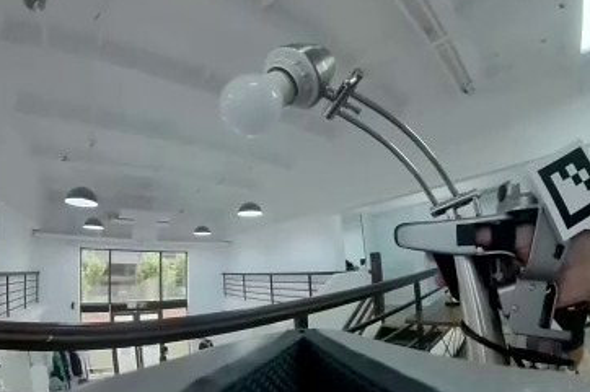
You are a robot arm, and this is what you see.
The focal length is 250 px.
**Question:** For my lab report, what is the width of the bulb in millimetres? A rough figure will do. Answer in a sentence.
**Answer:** The real width of the bulb is roughly 47 mm.

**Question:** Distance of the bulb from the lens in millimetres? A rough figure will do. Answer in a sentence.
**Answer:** The camera sees the bulb at a depth of 176 mm.

